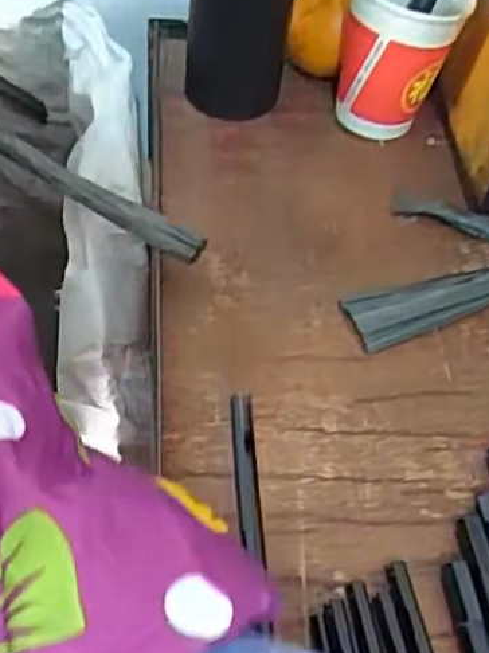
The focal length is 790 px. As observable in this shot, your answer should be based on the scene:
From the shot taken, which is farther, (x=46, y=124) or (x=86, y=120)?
(x=46, y=124)

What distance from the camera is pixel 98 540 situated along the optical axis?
182mm

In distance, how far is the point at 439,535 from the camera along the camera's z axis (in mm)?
361

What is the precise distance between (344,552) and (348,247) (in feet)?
0.69

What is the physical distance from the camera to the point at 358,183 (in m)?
0.53

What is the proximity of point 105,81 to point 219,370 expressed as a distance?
24.0 centimetres

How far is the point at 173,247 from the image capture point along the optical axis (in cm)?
45.1

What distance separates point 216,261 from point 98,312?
0.08 meters

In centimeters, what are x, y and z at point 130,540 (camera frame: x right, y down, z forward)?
(-2.8, 5.2, 18.6)

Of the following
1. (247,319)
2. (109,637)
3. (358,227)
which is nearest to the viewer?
(109,637)

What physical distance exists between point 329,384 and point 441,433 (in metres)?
0.06

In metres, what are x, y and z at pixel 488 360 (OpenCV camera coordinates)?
(0.132, 0.020, 0.444)

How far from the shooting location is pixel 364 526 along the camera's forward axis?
0.36 metres

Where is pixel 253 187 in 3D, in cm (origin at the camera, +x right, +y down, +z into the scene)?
(0.4, -8.6, 52.8)

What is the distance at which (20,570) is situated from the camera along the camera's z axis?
174 millimetres

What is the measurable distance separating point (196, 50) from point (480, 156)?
221mm

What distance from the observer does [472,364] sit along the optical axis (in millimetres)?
439

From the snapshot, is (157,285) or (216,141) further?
(216,141)

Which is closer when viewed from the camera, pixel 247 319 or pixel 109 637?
pixel 109 637

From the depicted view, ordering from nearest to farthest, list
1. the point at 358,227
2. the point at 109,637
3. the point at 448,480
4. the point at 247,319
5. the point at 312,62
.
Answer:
1. the point at 109,637
2. the point at 448,480
3. the point at 247,319
4. the point at 358,227
5. the point at 312,62

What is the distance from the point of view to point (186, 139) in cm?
54.3

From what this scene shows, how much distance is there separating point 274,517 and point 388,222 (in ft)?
0.73

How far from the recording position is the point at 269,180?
53.5cm
